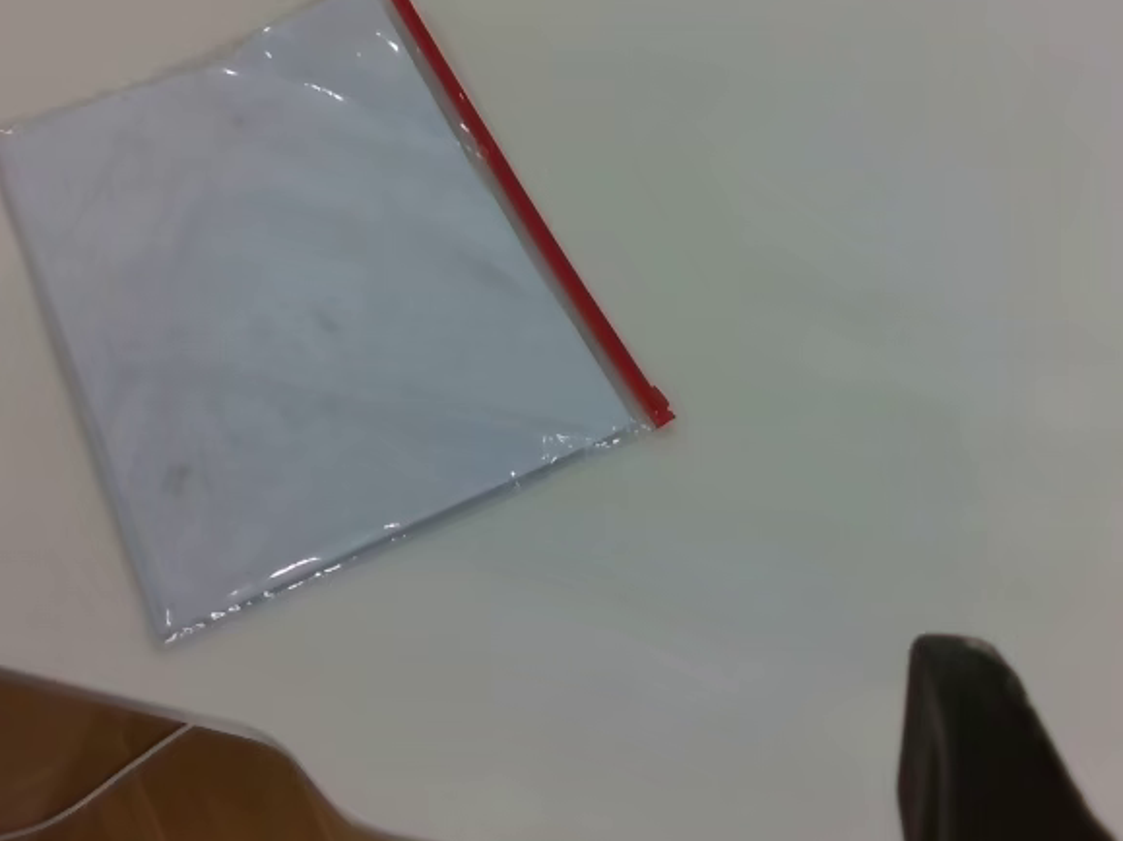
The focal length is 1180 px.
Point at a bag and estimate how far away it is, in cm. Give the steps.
Position in the image: (305, 309)
Edge pixels: (71, 389), (523, 188)
Span in the image = sqrt((523 - 71)^2 + (389 - 188)^2) = 495 px
Physical span: about 23.2 cm
Depth = focal length * physical span / span in the image = 1180 * 23.2 / 495 = 55.3 cm
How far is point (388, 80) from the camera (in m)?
0.634
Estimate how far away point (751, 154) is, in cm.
61.2
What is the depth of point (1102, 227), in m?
0.590
